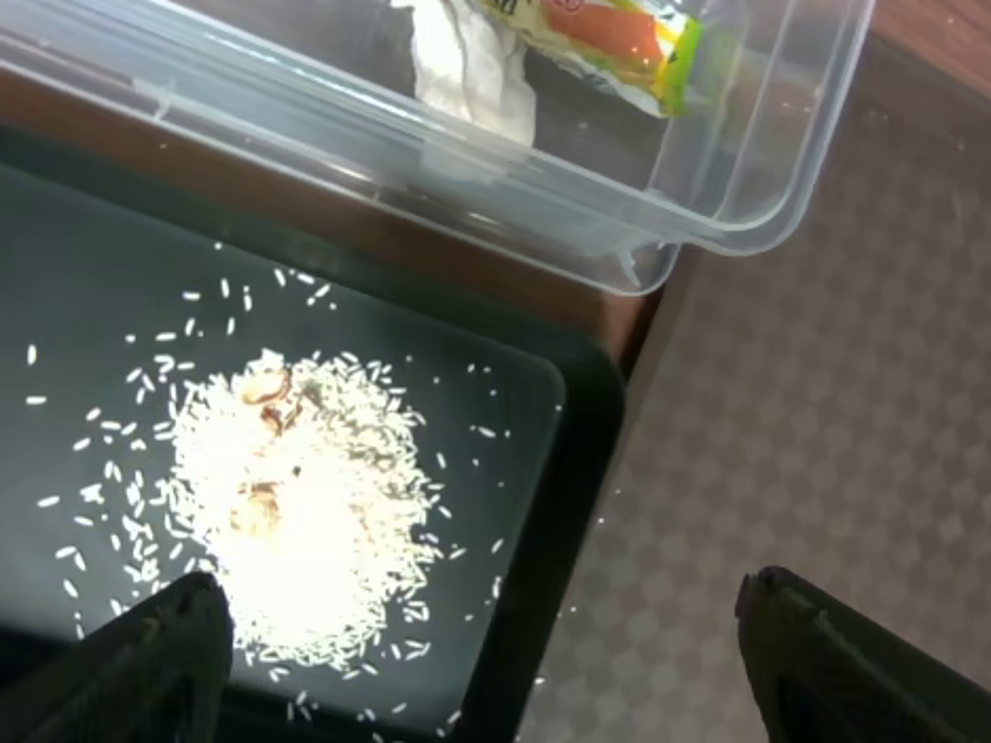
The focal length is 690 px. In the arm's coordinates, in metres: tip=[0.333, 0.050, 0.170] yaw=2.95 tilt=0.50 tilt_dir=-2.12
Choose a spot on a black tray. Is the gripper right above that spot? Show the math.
Black tray: at (96, 242)
Going straight down, the gripper lands at: (390, 454)
Error right in the image ≈ -0.108 m
Error up in the image ≈ 0.078 m
Image right, in the arm's axes = (cos(yaw), sin(yaw)) = (cos(2.95), sin(2.95)) = (-0.982, 0.190)
Image up, in the arm's axes = (-sin(yaw), cos(yaw)) = (-0.190, -0.982)
Move = error right × image right + error up × image up = -0.108 × (-0.982, 0.190) + 0.078 × (-0.190, -0.982) = (0.091, -0.097) m
Goal = tip + move = (0.333, 0.050) + (0.091, -0.097) = (0.424, -0.047) m
Distance to move = √(0.091² + (-0.097)²) = 0.133 m
Lined up (within 0.02 m)? 0.133 ≥ 0.02, so no
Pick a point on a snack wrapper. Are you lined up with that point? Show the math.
Snack wrapper: at (604, 26)
Going straight down, the gripper lands at: (390, 454)
Error right in the image ≈ 0.076 m
Error up in the image ≈ 0.164 m
Image right, in the arm's axes = (cos(yaw), sin(yaw)) = (cos(2.95), sin(2.95)) = (-0.982, 0.190)
Image up, in the arm's axes = (-sin(yaw), cos(yaw)) = (-0.190, -0.982)
Move = error right × image right + error up × image up = 0.076 × (-0.982, 0.190) + 0.164 × (-0.190, -0.982) = (-0.106, -0.147) m
Goal = tip + move = (0.333, 0.050) + (-0.106, -0.147) = (0.227, -0.097) m
Distance to move = √((-0.106)² + (-0.147)²) = 0.181 m
Lined up (within 0.02 m)? 0.181 ≥ 0.02, so no
